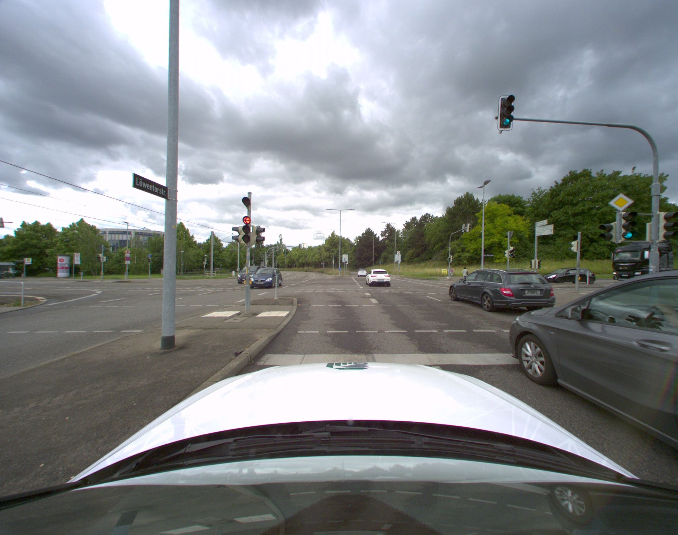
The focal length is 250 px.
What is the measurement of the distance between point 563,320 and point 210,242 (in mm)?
77842

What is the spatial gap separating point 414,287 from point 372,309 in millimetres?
11318

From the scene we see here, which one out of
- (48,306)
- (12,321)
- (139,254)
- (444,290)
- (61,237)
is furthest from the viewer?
(61,237)

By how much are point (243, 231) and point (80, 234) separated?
71026mm

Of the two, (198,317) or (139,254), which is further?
(139,254)

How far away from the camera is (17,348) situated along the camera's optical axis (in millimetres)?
4910

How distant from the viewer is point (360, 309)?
30.1 feet

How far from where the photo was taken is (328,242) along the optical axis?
6394 centimetres

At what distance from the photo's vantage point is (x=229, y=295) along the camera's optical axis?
14.4 metres

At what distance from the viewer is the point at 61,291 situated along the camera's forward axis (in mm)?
17703

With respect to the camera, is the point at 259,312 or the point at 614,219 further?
the point at 614,219

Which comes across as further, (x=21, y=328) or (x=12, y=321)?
(x=12, y=321)

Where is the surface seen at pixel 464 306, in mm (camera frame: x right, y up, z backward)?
(4551, -1516, -9564)

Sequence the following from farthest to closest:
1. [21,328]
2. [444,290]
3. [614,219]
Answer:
[614,219] > [444,290] > [21,328]

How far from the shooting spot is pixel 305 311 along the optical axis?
8681mm

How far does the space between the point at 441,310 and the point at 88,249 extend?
198ft

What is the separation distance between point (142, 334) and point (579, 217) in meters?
57.4

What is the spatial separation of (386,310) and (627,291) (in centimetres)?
676

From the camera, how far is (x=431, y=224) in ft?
194

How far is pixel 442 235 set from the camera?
57905 millimetres

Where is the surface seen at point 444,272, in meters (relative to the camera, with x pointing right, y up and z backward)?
(15.12, -0.98, -37.98)

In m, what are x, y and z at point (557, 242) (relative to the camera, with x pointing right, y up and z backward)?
(37.15, 4.06, -44.05)

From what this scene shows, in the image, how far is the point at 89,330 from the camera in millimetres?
6396
